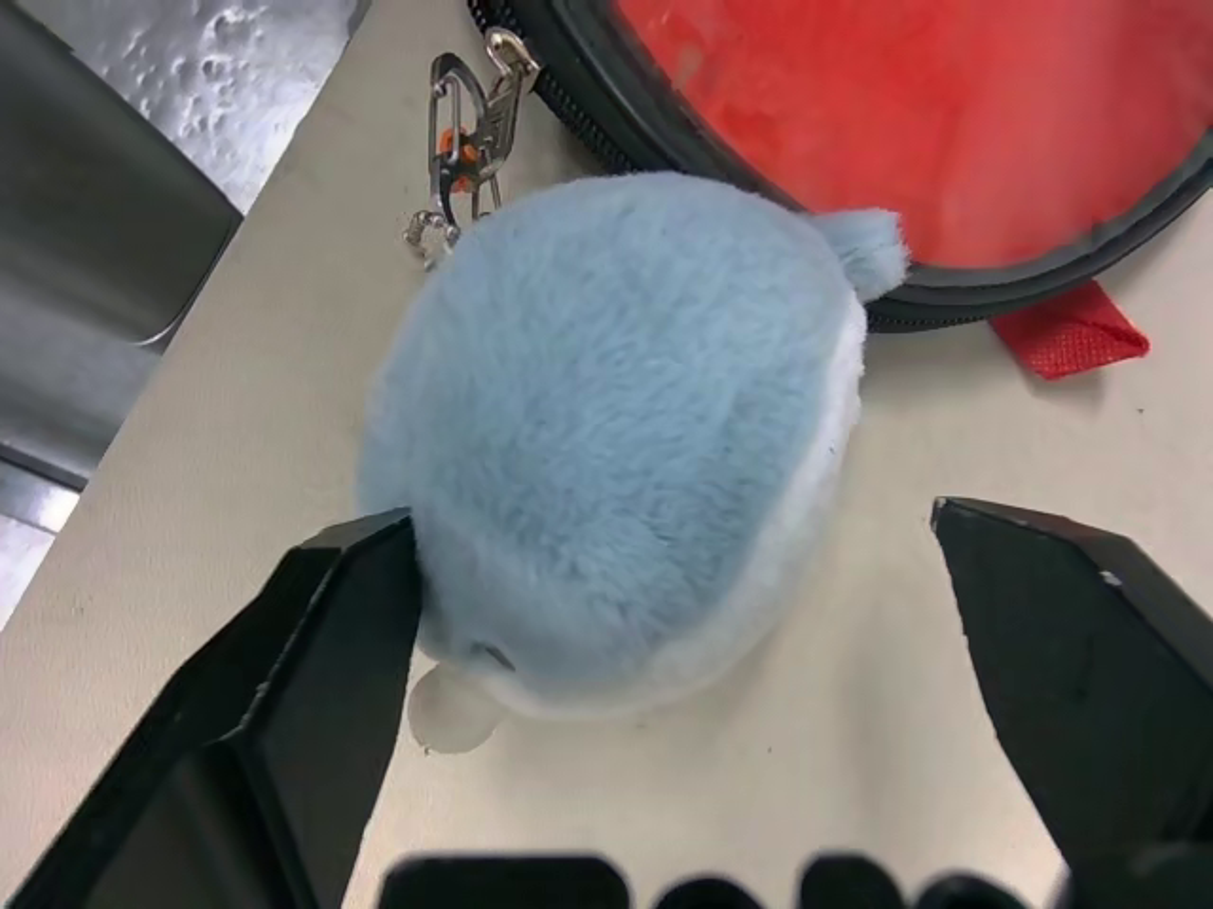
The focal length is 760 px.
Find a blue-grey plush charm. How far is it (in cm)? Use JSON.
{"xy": [616, 427], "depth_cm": 8.5}
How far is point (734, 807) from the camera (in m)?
0.154
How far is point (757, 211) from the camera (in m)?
0.096
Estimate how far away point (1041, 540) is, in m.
0.081
